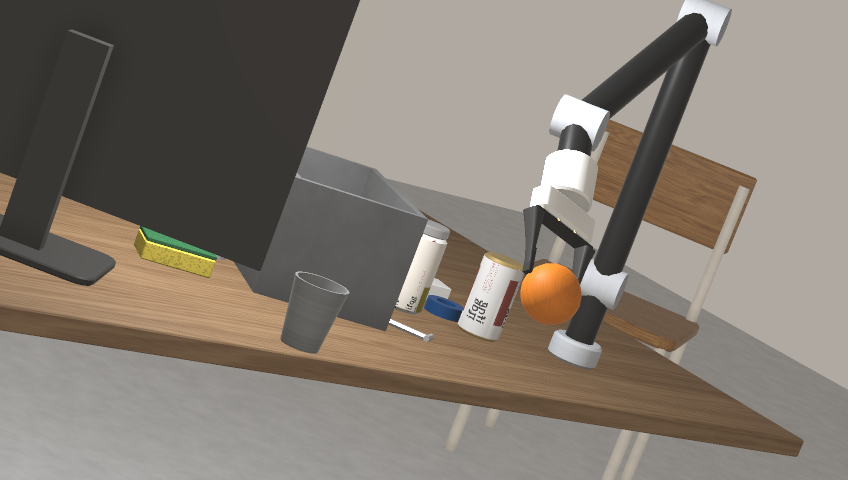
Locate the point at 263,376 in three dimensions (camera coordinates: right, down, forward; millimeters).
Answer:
(-388, 330, 4852)

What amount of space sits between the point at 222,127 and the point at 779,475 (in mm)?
3732

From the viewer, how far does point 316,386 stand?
4.942m

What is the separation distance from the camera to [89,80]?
245.3 cm

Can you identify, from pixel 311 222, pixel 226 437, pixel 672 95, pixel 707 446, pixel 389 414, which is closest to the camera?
pixel 311 222

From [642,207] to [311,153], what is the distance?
505 mm

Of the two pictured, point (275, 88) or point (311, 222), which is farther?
point (311, 222)

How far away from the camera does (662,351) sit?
183.42 inches

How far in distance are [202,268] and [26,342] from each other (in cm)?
179.2

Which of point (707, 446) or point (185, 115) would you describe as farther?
point (707, 446)

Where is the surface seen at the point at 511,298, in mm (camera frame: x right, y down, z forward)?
(130, 87, 2991)

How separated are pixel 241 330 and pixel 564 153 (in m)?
0.515

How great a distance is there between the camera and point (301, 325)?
2519mm

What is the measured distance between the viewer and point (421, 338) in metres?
2.845

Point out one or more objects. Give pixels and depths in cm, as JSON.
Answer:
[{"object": "sponge", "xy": [173, 253], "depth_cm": 270.1}]

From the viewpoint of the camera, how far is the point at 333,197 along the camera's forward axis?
2.737 metres

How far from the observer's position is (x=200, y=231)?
2.501m

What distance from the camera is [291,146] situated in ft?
8.131
